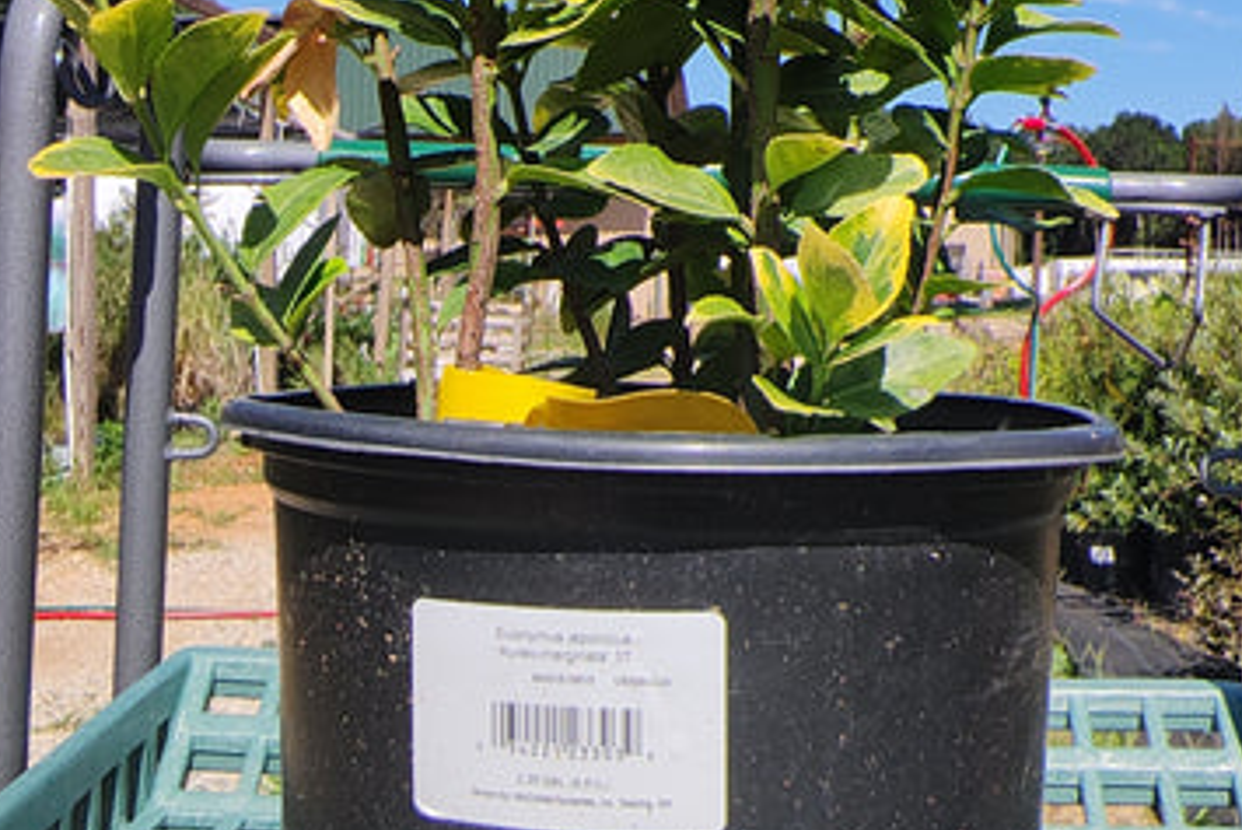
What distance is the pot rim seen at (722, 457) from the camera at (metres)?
around 0.540 m
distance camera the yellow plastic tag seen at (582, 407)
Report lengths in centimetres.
around 63.7 cm
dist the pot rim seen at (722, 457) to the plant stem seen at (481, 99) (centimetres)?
around 17.6 cm
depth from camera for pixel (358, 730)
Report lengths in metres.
around 0.591 m
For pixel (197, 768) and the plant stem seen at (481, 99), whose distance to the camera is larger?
pixel (197, 768)
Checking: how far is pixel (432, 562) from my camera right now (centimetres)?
around 57.5 cm
